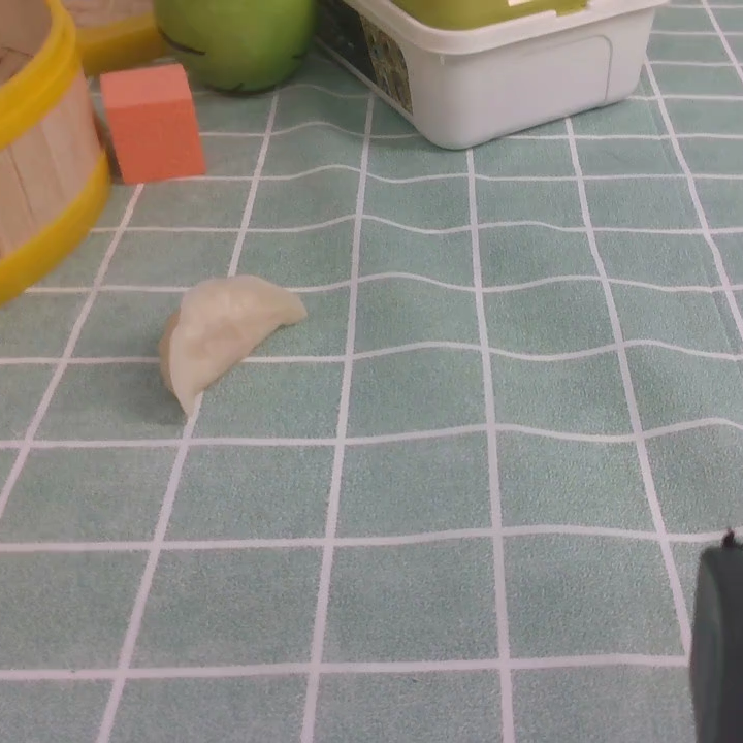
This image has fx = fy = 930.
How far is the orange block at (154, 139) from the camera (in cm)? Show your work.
Real size ~ 4.7 cm
Edges: (142, 69), (162, 179)
Size in pixels = sqrt((162 - 142)**2 + (179 - 69)**2) = 112 px
Depth = focal length * real size / size in pixels = 930 * 4.7 / 112 = 39.0 cm
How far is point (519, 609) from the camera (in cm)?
24.7
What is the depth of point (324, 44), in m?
0.488
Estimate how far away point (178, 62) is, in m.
0.445
